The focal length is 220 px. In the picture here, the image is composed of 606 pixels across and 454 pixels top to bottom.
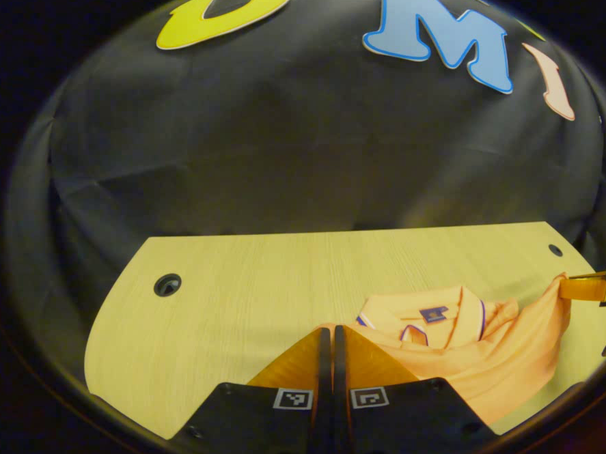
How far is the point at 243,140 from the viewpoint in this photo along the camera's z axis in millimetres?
322

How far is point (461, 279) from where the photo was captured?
0.28m

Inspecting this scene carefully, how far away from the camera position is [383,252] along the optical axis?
35.5cm

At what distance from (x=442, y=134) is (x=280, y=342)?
45.1cm

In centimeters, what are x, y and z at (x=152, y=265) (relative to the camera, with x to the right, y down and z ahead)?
(-30.5, 8.3, 35.5)

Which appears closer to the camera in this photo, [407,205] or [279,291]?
[279,291]

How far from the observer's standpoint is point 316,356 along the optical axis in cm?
9.9

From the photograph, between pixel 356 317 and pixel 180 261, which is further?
pixel 180 261

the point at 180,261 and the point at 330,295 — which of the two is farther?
the point at 180,261

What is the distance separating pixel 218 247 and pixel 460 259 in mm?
452

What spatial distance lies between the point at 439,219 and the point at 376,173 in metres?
0.19

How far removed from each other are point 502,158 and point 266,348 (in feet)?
1.93

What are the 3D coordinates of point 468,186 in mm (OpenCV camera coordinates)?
(341, -101, 353)

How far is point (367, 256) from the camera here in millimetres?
349

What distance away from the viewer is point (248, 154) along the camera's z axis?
0.34 metres

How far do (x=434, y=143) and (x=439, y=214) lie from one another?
0.18 metres

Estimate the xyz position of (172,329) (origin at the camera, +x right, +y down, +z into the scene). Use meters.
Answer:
(-0.190, 0.160, 0.236)

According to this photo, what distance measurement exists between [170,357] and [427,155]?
1.771 feet

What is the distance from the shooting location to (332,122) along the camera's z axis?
0.30m

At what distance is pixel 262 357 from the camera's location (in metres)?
0.21

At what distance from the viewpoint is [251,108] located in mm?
290
